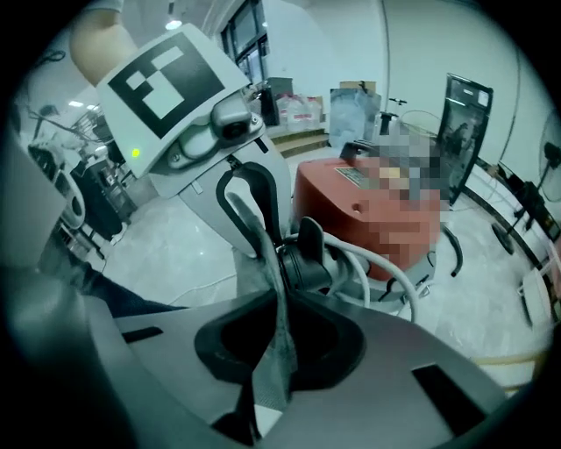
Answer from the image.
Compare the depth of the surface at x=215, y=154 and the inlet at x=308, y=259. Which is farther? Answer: Farther: the inlet at x=308, y=259
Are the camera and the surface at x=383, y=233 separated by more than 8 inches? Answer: nope
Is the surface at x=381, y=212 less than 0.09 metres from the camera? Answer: nope
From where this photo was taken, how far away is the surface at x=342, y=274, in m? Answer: The surface at x=342, y=274 sits about 0.127 metres away.
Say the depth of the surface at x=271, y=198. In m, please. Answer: 0.128 metres, roughly.
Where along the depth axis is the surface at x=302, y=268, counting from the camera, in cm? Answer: 12.4 centimetres.
